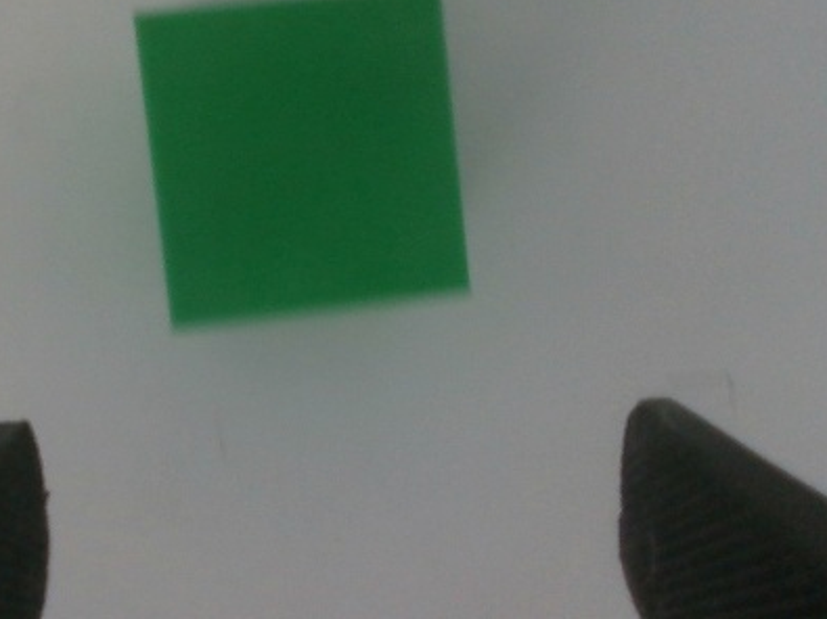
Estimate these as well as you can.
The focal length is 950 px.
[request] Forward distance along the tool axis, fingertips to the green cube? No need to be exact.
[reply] 48mm
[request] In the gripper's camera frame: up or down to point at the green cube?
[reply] Up
